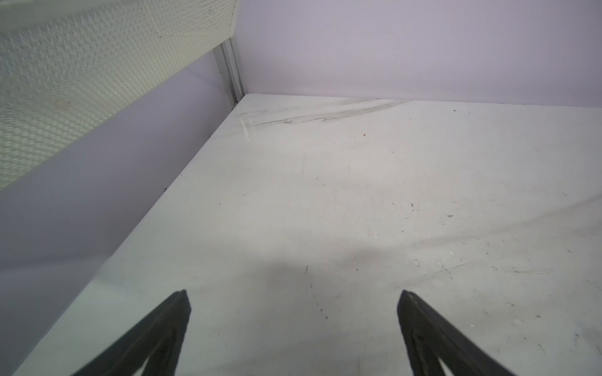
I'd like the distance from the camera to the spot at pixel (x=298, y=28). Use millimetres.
372 mm

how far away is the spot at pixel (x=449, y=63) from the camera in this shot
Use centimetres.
34.3 cm

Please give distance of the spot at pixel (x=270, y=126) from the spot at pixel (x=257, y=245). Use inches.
8.1 in

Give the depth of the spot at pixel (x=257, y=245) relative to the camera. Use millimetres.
213 mm

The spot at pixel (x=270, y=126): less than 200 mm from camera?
no

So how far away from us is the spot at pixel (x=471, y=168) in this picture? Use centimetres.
24.9 cm

